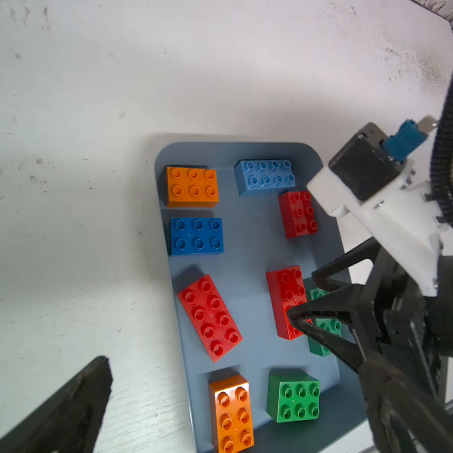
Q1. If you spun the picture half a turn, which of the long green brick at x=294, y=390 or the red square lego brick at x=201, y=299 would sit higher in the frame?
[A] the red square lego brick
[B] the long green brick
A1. B

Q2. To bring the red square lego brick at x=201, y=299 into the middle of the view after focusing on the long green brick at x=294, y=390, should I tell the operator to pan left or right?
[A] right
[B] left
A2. B

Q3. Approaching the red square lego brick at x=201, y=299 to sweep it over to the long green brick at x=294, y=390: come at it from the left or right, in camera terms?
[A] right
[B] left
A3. B

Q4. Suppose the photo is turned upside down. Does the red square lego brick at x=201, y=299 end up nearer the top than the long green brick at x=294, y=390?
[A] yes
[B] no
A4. B

